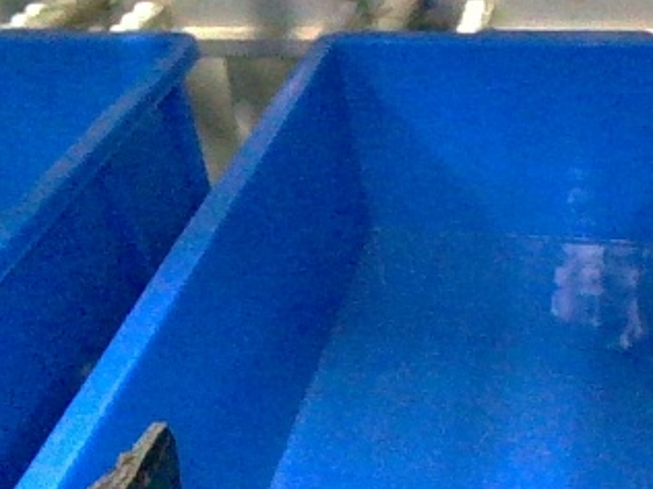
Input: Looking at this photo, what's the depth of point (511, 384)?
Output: Roughly 55.3 cm from the viewpoint.
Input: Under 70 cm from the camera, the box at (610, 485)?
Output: Yes
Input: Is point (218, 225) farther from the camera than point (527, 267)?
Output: No
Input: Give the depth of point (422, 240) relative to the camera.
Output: Point (422, 240) sits about 70.6 cm away.
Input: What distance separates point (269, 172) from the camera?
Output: 52.6 cm, roughly.
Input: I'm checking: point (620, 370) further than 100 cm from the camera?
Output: No
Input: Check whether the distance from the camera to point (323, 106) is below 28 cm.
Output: No
